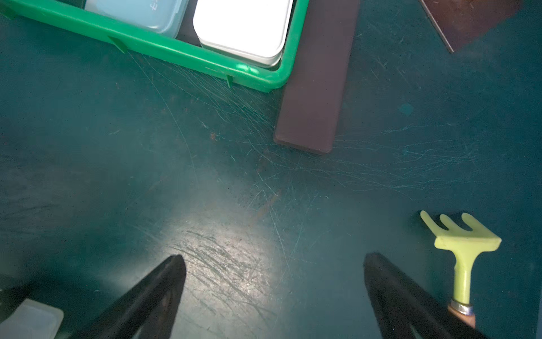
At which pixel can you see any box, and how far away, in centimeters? (176, 50), 17 centimetres
